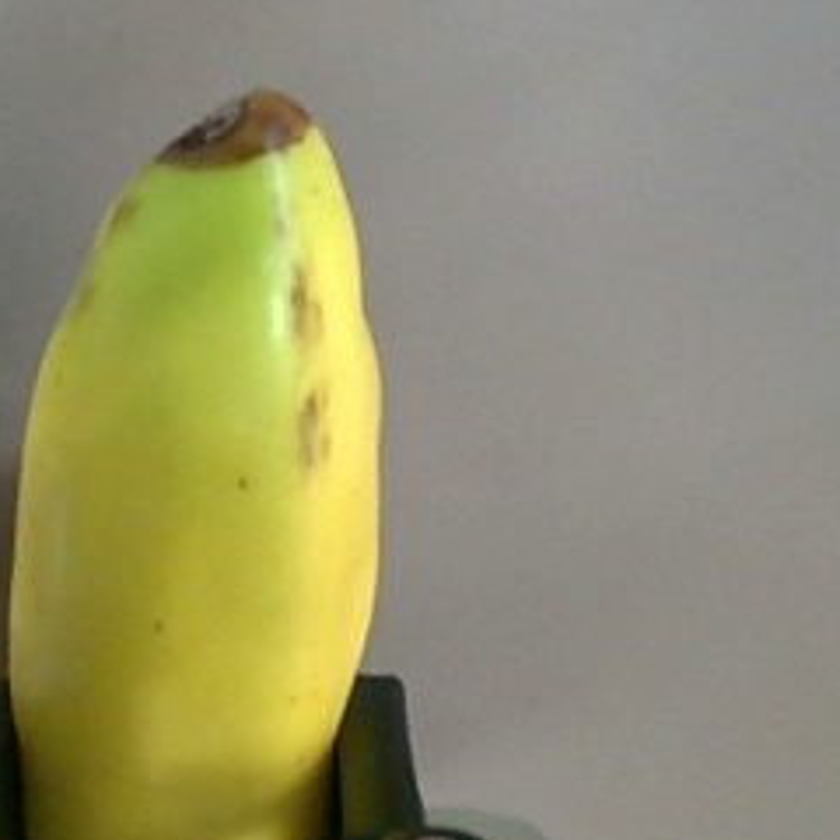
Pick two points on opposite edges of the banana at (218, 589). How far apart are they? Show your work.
Actual span ~ 3.7 cm
Endpoints: (12, 589), (372, 589)
Span in pixels = 372 - 12 = 360 px
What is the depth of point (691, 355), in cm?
32.7
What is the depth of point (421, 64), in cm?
30.3
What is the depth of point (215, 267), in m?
0.125
